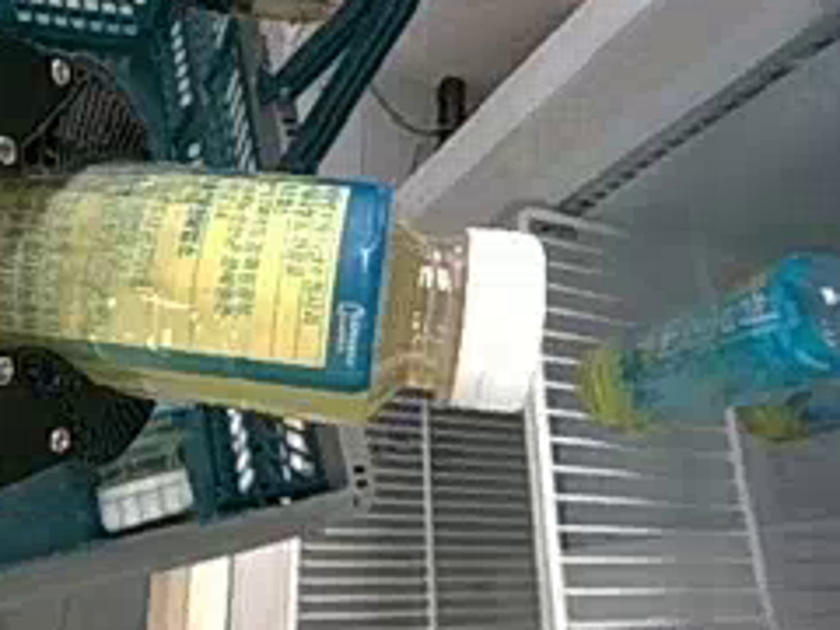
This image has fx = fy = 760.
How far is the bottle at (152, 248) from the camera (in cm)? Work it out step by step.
Physical span: about 4.7 cm
Endpoints: (139, 392), (160, 169)
Span in the image = sqrt((160 - 139)^2 + (392 - 169)^2) = 224 px
Distance from the camera = focal length * physical span / span in the image = 760 * 4.7 / 224 = 15.9 cm
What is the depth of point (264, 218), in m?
0.152
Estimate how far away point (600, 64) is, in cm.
39.2
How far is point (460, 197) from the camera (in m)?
0.519
